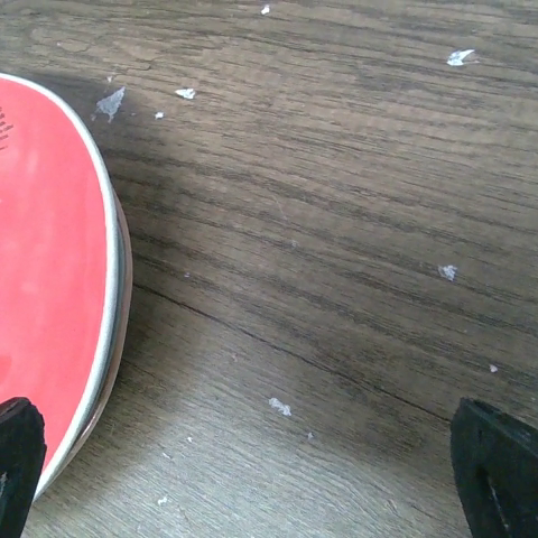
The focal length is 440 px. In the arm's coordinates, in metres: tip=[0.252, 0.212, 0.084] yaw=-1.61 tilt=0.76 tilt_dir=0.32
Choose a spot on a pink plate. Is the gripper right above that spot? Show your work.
Pink plate: at (1, 249)
Spot straight below the gripper: (307, 410)
Error right in the image ≈ -0.131 m
Error up in the image ≈ 0.067 m
Image right, in the arm's axes = (cos(yaw), sin(yaw)) = (cos(-1.61), sin(-1.61)) = (-0.039, -0.999)
Image up, in the arm's axes = (-sin(yaw), cos(yaw)) = (0.999, -0.039)
Move = error right · image right + error up · image up = -0.131 · (-0.039, -0.999) + 0.067 · (0.999, -0.039) = (0.072, 0.128) m
Goal = tip + move = (0.252, 0.212) + (0.072, 0.128) = (0.324, 0.340) m
Length of the move = √(0.072² + 0.128²) = 0.147 m
Lined up (within 0.02 m)? 0.147 ≥ 0.02, so no
